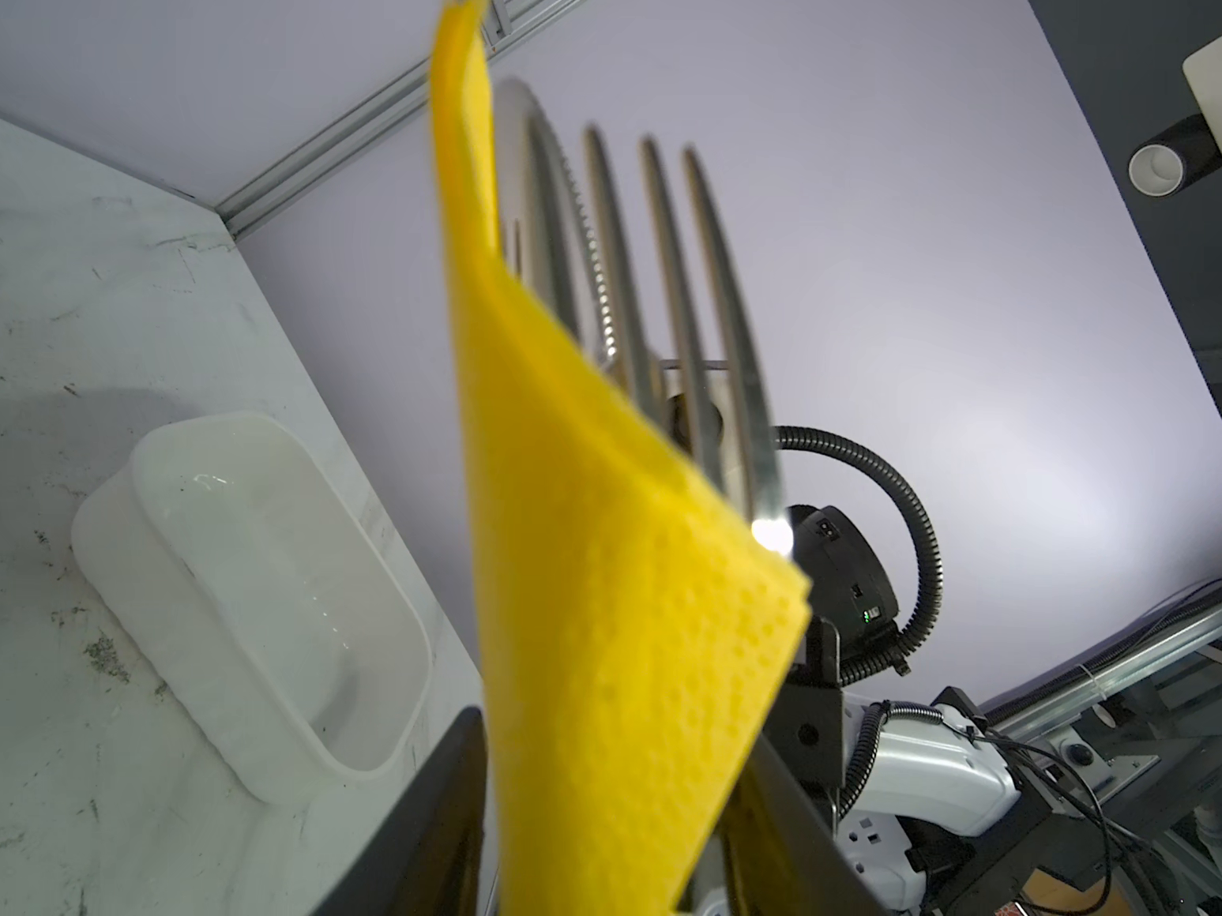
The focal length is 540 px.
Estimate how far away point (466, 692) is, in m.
0.599
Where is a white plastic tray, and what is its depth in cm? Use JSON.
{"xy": [224, 552], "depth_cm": 39.5}
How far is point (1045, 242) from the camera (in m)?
0.638
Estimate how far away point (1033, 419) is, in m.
0.659
